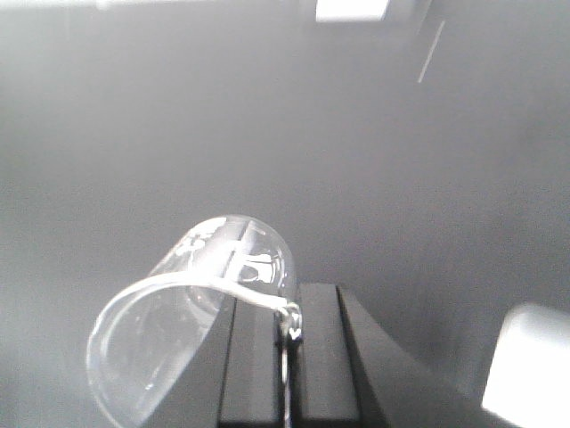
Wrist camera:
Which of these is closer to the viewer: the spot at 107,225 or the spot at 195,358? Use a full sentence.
For the spot at 107,225 versus the spot at 195,358, closer to the camera is the spot at 195,358.
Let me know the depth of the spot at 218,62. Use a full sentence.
The camera sees the spot at 218,62 at a depth of 21.6 inches.
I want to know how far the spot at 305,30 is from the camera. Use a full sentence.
The distance from the camera to the spot at 305,30 is 20.1 inches.
